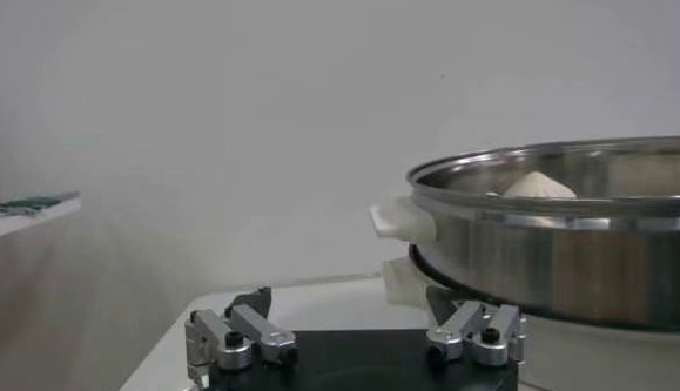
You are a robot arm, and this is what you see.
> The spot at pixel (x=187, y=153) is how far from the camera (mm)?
649
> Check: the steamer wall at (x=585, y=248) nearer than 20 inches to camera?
yes
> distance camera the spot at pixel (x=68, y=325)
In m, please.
0.722
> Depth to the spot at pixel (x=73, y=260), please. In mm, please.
693
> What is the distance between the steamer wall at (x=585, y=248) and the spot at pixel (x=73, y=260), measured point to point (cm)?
79.5
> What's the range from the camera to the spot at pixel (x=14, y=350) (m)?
0.734
